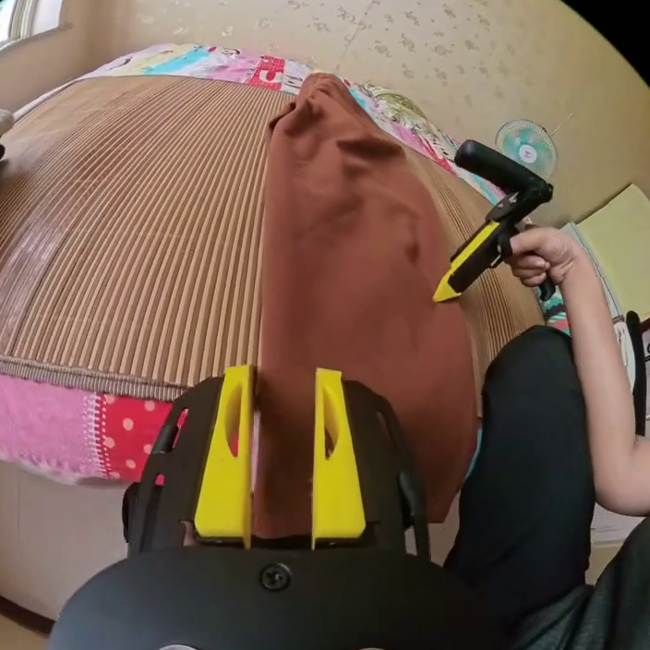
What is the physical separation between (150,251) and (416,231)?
0.341m

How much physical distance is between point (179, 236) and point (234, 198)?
0.091m

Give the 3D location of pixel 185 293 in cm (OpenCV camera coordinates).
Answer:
(-11.3, -3.0, 19.5)

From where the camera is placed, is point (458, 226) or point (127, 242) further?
point (458, 226)

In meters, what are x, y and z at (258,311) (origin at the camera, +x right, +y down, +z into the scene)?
(-0.055, -0.012, 0.216)

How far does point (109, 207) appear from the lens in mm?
206

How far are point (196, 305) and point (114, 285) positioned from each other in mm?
76

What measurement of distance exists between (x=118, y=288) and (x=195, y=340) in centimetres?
8.5

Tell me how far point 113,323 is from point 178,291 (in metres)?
0.060

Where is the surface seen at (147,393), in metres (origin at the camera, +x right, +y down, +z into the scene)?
(-0.122, 0.044, 0.147)

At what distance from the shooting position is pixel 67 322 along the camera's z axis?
140 millimetres

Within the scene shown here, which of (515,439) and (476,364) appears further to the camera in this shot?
(476,364)

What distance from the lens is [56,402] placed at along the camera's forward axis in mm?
115

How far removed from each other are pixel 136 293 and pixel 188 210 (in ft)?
0.380

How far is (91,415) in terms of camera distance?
126 millimetres

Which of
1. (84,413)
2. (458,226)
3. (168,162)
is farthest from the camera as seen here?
(458,226)

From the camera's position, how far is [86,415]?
0.124 metres

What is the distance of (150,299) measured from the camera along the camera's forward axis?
0.180m

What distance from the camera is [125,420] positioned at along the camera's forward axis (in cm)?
13.6

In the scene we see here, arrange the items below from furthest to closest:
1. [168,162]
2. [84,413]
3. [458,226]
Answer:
[458,226] → [168,162] → [84,413]

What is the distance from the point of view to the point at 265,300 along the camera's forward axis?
0.690ft

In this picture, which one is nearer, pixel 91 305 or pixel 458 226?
pixel 91 305

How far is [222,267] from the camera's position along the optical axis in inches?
8.77
